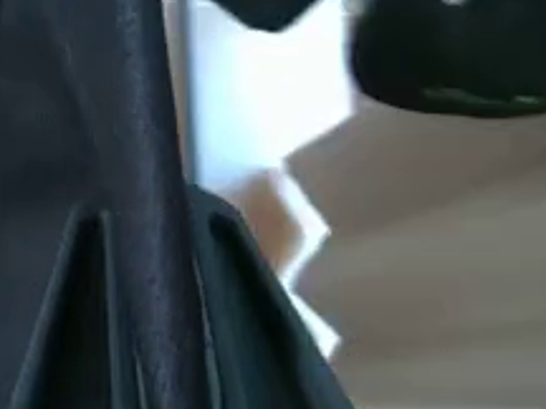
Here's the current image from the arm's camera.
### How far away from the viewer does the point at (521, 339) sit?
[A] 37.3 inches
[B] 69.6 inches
[A] 37.3 inches

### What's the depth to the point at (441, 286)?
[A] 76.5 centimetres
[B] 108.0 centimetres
[B] 108.0 centimetres

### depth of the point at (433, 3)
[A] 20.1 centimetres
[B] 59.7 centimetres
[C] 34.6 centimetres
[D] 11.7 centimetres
[B] 59.7 centimetres

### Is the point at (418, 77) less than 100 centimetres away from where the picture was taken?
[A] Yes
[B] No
[A] Yes

